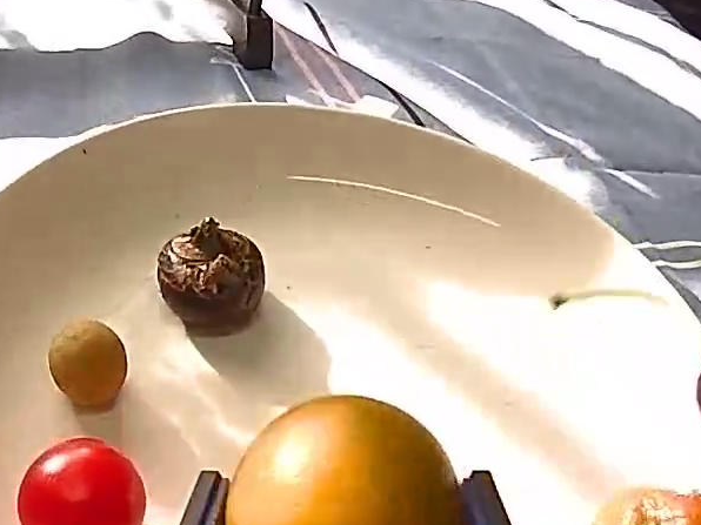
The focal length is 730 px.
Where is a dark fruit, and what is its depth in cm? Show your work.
Position in the image: (211, 276)
Endpoints: (187, 231), (242, 328)
Apparent span = √((242 - 187)² + (328 - 231)²) = 112 px
Real span ≈ 3.5 cm
Distance = focal length · real span / apparent span = 730 · 3.5 / 112 = 22.8 cm
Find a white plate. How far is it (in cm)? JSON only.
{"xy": [469, 250], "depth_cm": 27.7}
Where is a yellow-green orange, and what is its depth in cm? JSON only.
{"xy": [342, 511], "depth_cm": 9.8}
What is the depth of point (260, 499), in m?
0.101
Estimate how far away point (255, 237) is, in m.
0.259
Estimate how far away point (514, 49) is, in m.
0.481
